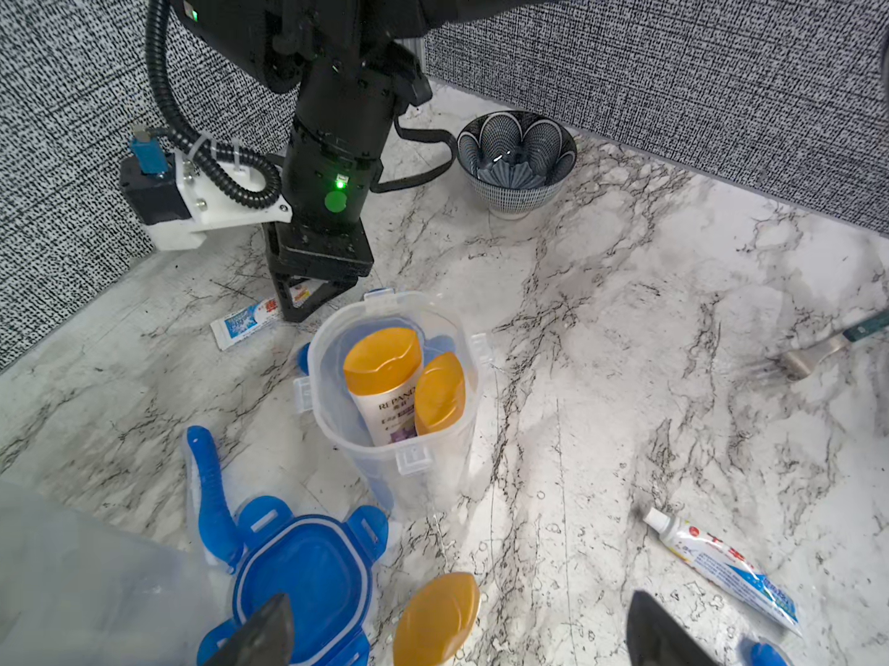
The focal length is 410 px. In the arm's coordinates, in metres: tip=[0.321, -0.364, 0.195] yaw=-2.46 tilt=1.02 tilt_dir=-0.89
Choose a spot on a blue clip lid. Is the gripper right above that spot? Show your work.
Blue clip lid: at (306, 577)
Spot straight below the gripper: (449, 626)
Offset right in the image ≈ -0.091 m
Offset up in the image ≈ 0.030 m
Image right, in the arm's axes = (cos(yaw), sin(yaw)) = (cos(-2.46), sin(-2.46)) = (-0.777, -0.630)
Image up, in the arm's axes = (-sin(yaw), cos(yaw)) = (0.630, -0.777)
Move = offset right · image right + offset up · image up = -0.091 · (-0.777, -0.630) + 0.030 · (0.630, -0.777) = (0.090, 0.034) m
Target = tip + move = (0.321, -0.364) + (0.090, 0.034) = (0.411, -0.330) m
Length of the move = √(0.090² + 0.034²) = 0.096 m
Lined up (within 0.02 m)? 0.096 ≥ 0.02, so no
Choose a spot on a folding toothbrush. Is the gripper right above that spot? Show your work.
Folding toothbrush: at (210, 487)
Spot straight below the gripper: (449, 626)
Offset right in the image ≈ -0.162 m
Offset up in the image ≈ 0.081 m
Image right, in the arm's axes = (cos(yaw), sin(yaw)) = (cos(-2.46), sin(-2.46)) = (-0.777, -0.630)
Image up, in the arm's axes = (-sin(yaw), cos(yaw)) = (0.630, -0.777)
Move = offset right · image right + offset up · image up = -0.162 · (-0.777, -0.630) + 0.081 · (0.630, -0.777) = (0.177, 0.039) m
Target = tip + move = (0.321, -0.364) + (0.177, 0.039) = (0.498, -0.325) m
Length of the move = √(0.177² + 0.039²) = 0.181 m
Lined up (within 0.02 m)? 0.181 ≥ 0.02, so no
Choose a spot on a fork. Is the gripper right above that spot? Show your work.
Fork: at (844, 337)
Spot straight below the gripper: (449, 626)
Offset right in the image ≈ 0.332 m
Offset up in the image ≈ 0.202 m
Image right, in the arm's axes = (cos(yaw), sin(yaw)) = (cos(-2.46), sin(-2.46)) = (-0.777, -0.630)
Image up, in the arm's axes = (-sin(yaw), cos(yaw)) = (0.630, -0.777)
Move = offset right · image right + offset up · image up = 0.332 · (-0.777, -0.630) + 0.202 · (0.630, -0.777) = (-0.131, -0.366) m
Target = tip + move = (0.321, -0.364) + (-0.131, -0.366) = (0.190, -0.730) m
Length of the move = √((-0.131)² + (-0.366)²) = 0.389 m
Lined up (within 0.02 m)? 0.389 ≥ 0.02, so no
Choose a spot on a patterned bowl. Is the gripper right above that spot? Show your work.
Patterned bowl: at (515, 161)
Spot straight below the gripper: (449, 626)
Offset right in the image ≈ 0.070 m
Offset up in the image ≈ 0.398 m
Image right, in the arm's axes = (cos(yaw), sin(yaw)) = (cos(-2.46), sin(-2.46)) = (-0.777, -0.630)
Image up, in the arm's axes = (-sin(yaw), cos(yaw)) = (0.630, -0.777)
Move = offset right · image right + offset up · image up = 0.070 · (-0.777, -0.630) + 0.398 · (0.630, -0.777) = (0.196, -0.353) m
Target = tip + move = (0.321, -0.364) + (0.196, -0.353) = (0.517, -0.717) m
Length of the move = √(0.196² + (-0.353)²) = 0.404 m
Lined up (within 0.02 m)? 0.404 ≥ 0.02, so no
